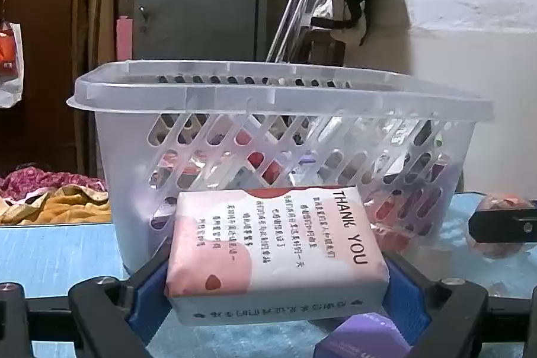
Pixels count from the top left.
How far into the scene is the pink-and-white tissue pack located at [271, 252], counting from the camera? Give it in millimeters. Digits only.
133
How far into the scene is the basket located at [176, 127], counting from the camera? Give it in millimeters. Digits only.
240
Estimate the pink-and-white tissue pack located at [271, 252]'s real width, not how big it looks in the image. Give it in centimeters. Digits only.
6.4
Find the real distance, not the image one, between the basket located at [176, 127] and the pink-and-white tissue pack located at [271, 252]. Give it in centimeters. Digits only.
12.9
